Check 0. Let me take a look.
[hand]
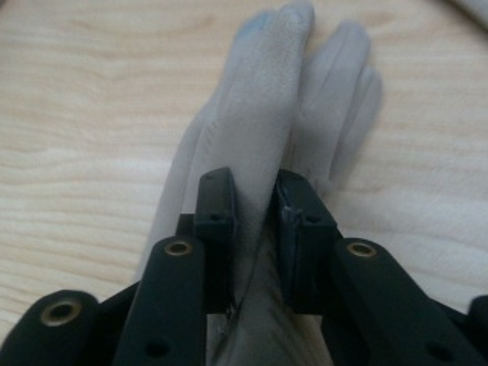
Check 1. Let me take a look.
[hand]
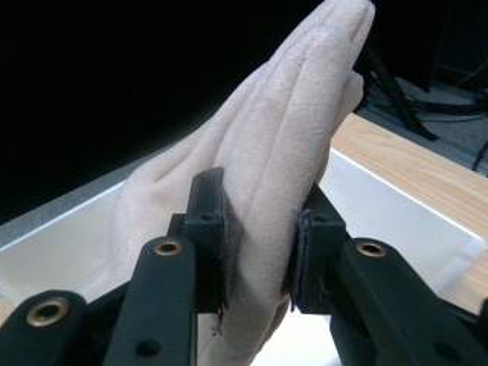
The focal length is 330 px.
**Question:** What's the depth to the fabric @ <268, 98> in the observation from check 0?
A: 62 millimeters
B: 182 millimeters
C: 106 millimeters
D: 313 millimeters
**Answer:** C: 106 millimeters

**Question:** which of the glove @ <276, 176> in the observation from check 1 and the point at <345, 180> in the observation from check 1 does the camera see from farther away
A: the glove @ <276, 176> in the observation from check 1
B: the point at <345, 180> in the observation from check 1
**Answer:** B: the point at <345, 180> in the observation from check 1

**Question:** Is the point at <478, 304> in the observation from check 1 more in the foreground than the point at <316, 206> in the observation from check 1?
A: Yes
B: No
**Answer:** B: No

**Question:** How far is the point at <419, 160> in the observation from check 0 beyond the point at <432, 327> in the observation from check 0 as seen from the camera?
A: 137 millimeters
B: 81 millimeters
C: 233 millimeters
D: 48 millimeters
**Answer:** B: 81 millimeters

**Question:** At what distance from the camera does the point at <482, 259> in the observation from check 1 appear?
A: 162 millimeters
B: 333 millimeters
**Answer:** B: 333 millimeters

